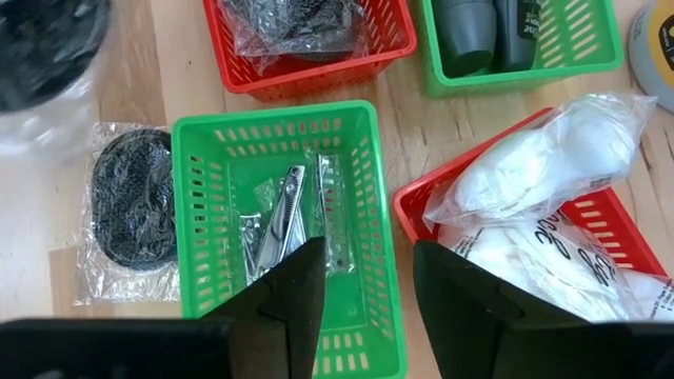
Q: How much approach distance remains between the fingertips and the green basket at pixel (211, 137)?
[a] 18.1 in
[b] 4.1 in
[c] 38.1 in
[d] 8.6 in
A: [b]
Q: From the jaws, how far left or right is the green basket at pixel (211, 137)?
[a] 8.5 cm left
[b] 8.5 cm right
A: [a]
